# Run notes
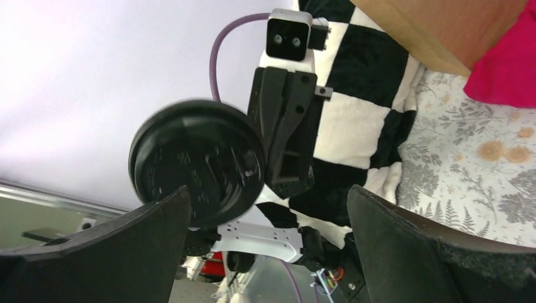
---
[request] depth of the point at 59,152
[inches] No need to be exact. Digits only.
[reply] 28
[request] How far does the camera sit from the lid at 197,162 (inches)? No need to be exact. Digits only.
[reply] 7
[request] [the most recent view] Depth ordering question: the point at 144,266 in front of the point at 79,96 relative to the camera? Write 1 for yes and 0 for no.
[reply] 1
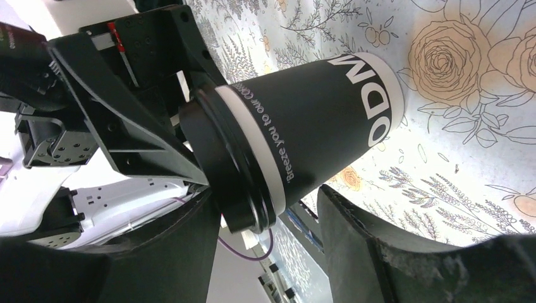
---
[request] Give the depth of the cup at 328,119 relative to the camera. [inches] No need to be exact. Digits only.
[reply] 5
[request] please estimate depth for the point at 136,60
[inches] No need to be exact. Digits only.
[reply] 8
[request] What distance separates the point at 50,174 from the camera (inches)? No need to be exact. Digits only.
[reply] 12
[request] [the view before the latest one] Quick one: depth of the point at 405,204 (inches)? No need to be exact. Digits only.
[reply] 23
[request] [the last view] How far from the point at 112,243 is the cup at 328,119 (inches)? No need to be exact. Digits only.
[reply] 4
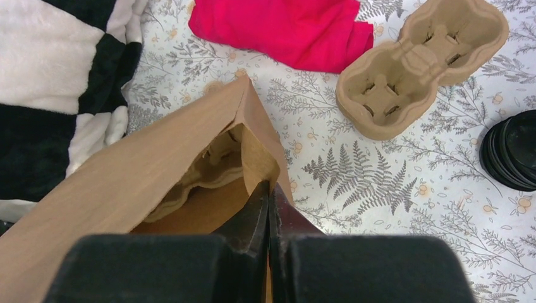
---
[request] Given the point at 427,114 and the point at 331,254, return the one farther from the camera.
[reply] point at 427,114
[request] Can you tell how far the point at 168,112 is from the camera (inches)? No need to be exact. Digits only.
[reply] 19
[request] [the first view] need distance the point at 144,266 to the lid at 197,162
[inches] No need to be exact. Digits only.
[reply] 3
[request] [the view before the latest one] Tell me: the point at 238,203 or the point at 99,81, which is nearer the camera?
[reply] point at 238,203
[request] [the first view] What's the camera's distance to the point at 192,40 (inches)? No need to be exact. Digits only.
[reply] 26
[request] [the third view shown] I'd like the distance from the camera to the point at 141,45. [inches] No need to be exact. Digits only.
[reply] 21
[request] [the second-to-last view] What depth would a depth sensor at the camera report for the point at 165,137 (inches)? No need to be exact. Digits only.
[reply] 6
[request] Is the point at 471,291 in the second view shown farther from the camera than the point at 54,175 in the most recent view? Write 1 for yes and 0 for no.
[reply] 0
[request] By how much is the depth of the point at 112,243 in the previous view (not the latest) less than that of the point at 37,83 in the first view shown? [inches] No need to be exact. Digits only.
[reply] 22
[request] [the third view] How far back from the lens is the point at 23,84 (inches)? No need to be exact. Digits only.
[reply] 14
